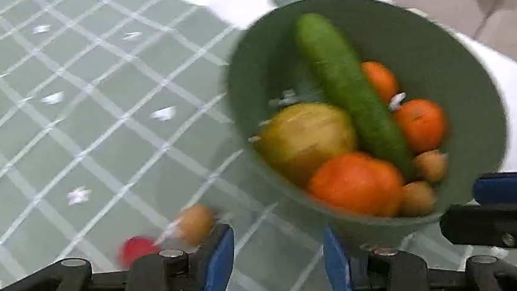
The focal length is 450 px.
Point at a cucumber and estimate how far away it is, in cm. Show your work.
Position in the image: (324, 47)
Edge pixels: (305, 14), (392, 163)
Size in pixels = √((392 − 305)² + (163 − 14)²) = 173 px
Actual size ≈ 12.6 cm
Distance = focal length × actual size ÷ size in pixels = 450 × 12.6 ÷ 173 = 32.8 cm
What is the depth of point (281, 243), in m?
0.296
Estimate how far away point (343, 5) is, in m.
0.345
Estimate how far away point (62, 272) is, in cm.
8.9
